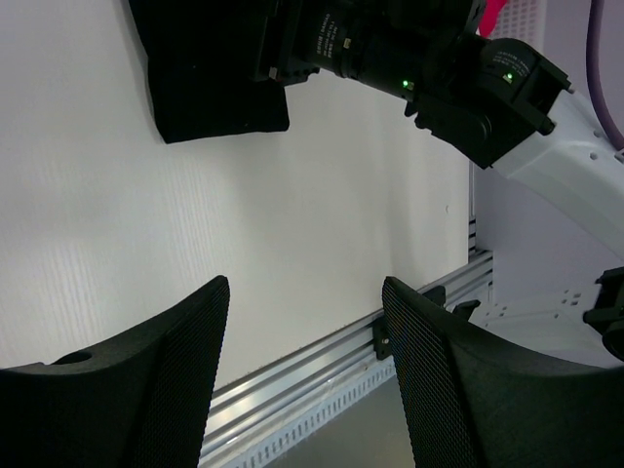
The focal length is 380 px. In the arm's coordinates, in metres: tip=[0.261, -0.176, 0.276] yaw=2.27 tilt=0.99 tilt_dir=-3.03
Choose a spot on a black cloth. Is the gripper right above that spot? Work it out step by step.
Black cloth: at (198, 41)
Going straight down, the gripper lands at: (120, 232)
Error right in the picture ≈ 0.066 m
Error up in the picture ≈ 0.175 m
Picture right, in the arm's axes = (cos(yaw), sin(yaw)) = (cos(2.27), sin(2.27)) = (-0.644, 0.765)
Picture up, in the arm's axes = (-sin(yaw), cos(yaw)) = (-0.765, -0.644)
Move = error right × picture right + error up × picture up = 0.066 × (-0.644, 0.765) + 0.175 × (-0.765, -0.644) = (-0.176, -0.062) m
Goal = tip + move = (0.261, -0.176) + (-0.176, -0.062) = (0.085, -0.238) m
Distance to move = √((-0.176)² + (-0.062)²) = 0.187 m
Lined up (within 0.02 m)? 0.187 ≥ 0.02, so no
